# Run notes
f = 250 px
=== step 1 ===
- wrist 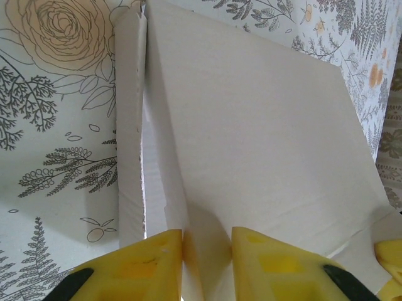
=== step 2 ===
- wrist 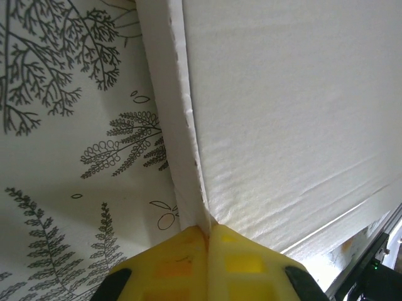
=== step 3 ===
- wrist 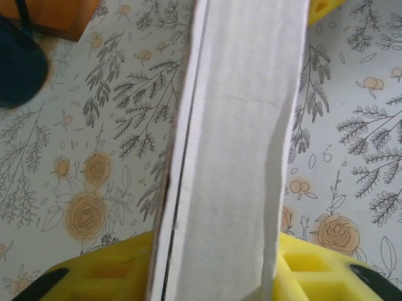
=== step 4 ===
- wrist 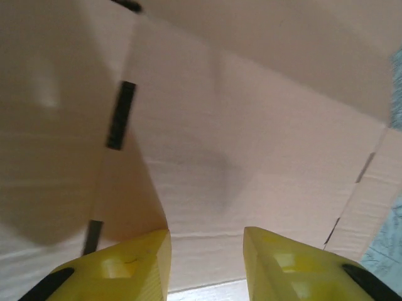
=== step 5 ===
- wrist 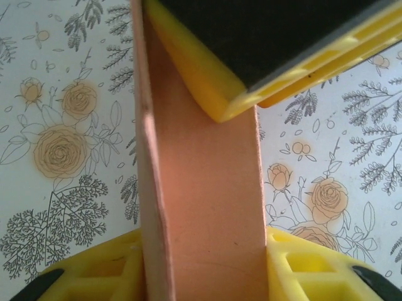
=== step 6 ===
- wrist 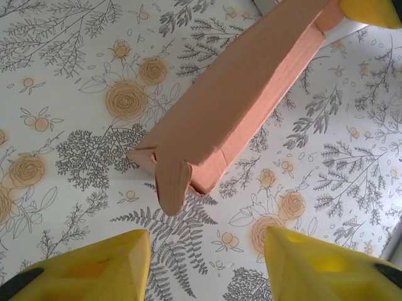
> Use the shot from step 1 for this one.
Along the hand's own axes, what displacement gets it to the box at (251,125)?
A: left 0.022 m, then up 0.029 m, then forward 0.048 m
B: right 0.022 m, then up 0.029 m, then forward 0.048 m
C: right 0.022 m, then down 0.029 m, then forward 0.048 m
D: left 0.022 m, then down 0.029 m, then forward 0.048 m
B
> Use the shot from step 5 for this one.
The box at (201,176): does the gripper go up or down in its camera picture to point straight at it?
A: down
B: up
B
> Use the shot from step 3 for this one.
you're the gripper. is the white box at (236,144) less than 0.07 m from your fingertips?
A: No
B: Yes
B
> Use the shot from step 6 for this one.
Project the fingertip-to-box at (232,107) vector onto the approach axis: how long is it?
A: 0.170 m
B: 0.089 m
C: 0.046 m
C
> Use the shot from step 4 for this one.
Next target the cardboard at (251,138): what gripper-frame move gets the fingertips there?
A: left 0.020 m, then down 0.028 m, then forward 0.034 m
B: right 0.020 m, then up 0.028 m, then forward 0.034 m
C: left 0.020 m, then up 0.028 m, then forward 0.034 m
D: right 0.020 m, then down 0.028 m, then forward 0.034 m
B
